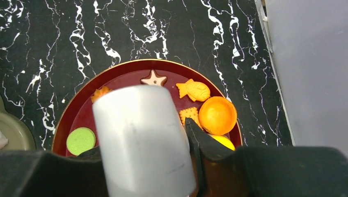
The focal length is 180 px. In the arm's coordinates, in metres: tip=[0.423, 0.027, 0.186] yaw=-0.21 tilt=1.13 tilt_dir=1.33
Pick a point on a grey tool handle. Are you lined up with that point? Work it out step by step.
Grey tool handle: at (139, 136)
Spot straight below the gripper: (165, 121)
Error right in the image: about -0.013 m
Error up in the image: about -0.016 m
Image right, in the arm's axes = (cos(yaw), sin(yaw)) = (cos(-0.21), sin(-0.21)) = (0.978, -0.208)
Image up, in the arm's axes = (-sin(yaw), cos(yaw)) = (0.208, 0.978)
Move = error right * image right + error up * image up = -0.013 * (0.978, -0.208) + (-0.016) * (0.208, 0.978) = (-0.016, -0.013) m
New position = tip + move = (0.423, 0.027) + (-0.016, -0.013) = (0.407, 0.014) m
Distance to move = sqrt((-0.016)^2 + (-0.013)^2) = 0.021 m
Lined up (within 0.02 m)? 0.021 >= 0.02, so no
